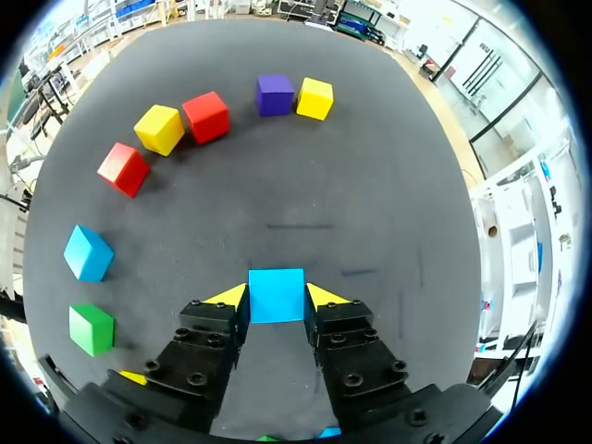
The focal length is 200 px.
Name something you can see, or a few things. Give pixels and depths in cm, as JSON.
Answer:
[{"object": "blue cube", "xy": [276, 286], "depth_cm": 9.8}]

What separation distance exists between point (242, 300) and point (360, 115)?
23.0 centimetres

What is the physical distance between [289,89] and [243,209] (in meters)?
0.12

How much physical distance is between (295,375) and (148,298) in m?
0.12

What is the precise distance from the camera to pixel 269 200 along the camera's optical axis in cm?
14.8

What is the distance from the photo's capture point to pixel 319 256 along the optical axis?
0.14 meters

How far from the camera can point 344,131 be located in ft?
0.61

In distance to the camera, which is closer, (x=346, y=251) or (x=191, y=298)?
(x=191, y=298)

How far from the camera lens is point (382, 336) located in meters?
0.13

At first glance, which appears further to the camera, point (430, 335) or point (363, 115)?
point (363, 115)

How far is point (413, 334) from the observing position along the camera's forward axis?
0.13 meters

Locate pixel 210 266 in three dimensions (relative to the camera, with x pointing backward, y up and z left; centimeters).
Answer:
(-12.5, -3.5, 5.0)

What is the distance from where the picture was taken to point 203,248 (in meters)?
0.13

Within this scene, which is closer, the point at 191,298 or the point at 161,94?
the point at 191,298

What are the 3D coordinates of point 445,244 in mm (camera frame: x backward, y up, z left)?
(-171, -35, -194)

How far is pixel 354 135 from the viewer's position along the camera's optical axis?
188 millimetres

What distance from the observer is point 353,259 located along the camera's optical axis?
0.14 m

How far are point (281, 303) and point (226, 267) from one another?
0.166 feet
